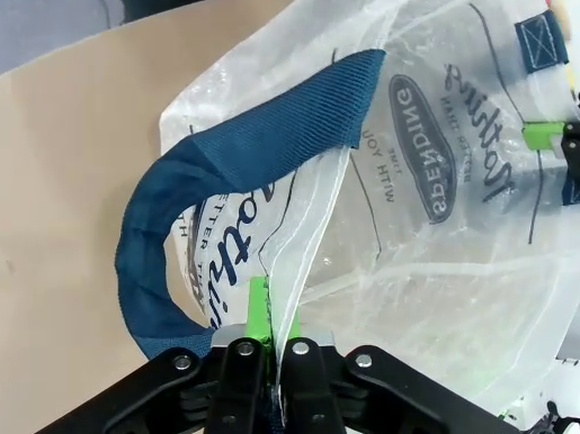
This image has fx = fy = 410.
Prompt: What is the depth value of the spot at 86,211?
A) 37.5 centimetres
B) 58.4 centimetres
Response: A) 37.5 centimetres

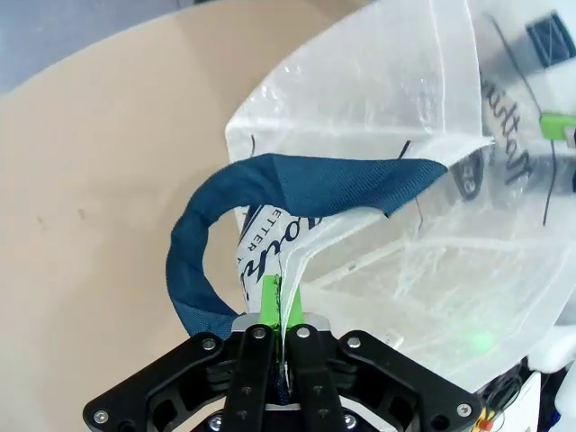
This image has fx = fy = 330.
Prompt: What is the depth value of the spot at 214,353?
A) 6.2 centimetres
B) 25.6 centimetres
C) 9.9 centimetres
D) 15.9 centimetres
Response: C) 9.9 centimetres

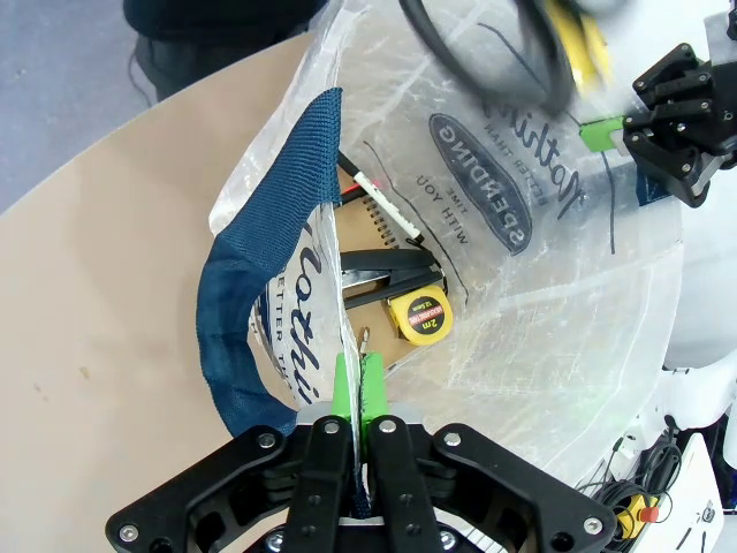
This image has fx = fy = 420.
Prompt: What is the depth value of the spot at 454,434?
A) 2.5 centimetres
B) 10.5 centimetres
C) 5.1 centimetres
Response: B) 10.5 centimetres

